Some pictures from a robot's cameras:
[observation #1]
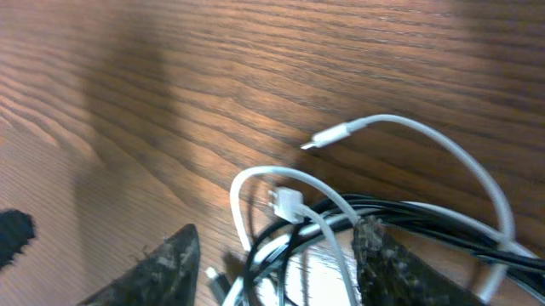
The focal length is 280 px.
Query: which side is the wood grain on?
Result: left
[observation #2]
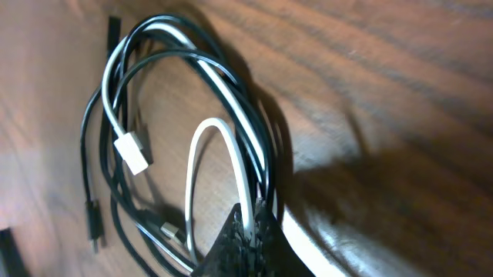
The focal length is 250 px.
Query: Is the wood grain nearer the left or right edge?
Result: right
